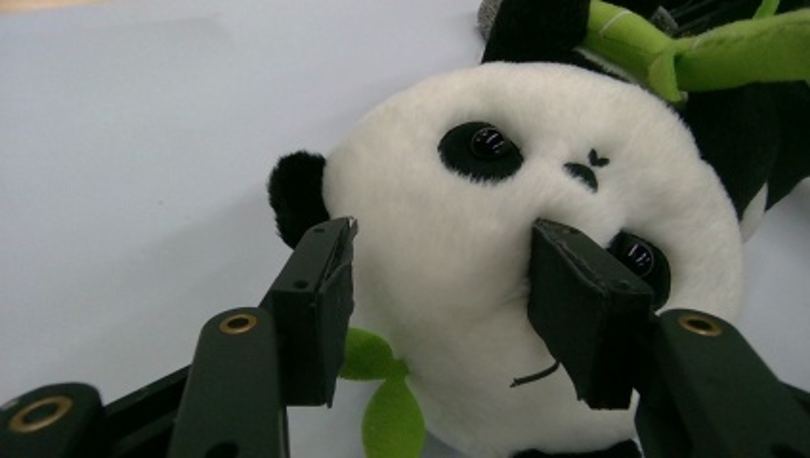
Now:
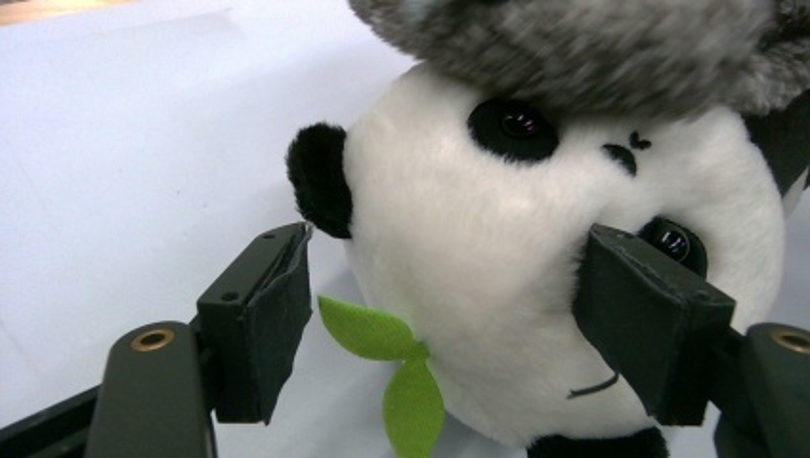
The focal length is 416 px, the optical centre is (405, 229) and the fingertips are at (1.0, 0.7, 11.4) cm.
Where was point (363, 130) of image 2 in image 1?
[341, 157]
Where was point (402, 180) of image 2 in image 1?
[376, 204]
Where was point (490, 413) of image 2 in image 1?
[467, 429]
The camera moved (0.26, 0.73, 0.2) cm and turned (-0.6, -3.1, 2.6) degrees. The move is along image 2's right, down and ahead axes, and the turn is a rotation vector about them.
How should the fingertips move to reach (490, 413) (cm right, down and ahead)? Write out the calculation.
Same point in image 1: (467, 429)
Lens distortion: small
With the camera's turn undone = (467, 429) rotated by (0.6, 3.1, -2.6) degrees = (499, 422)
Disparity in x = 499 − 490 = 9 px, too small to triangulate
Estimated depth ≈ 10.7 cm
Right of the camera = (x − centre x) × depth ÷ focal length = (490 − 405) × 10.7 ÷ 416 = 2.2 cm
Down from the camera = (y − centre y) × depth ÷ focal length = (413 − 229) × 10.7 ÷ 416 = 4.7 cm
Offset = (right, down, depth) − fingertips = (2.2, 4.7, 10.7) − (1.0, 0.7, 11.4) = (1.2, 4.0, -0.7) cm
Is that point where the fingertips would close? no
